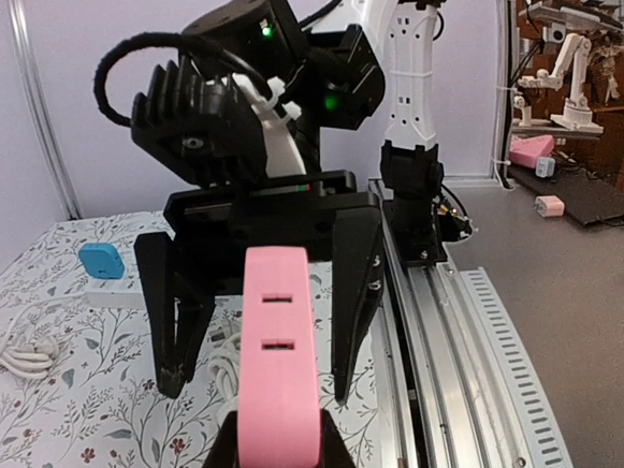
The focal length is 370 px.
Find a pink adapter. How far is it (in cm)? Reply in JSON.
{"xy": [278, 410], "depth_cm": 6.7}
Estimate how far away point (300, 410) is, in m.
0.068
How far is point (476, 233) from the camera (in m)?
0.529
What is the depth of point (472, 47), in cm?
57.5
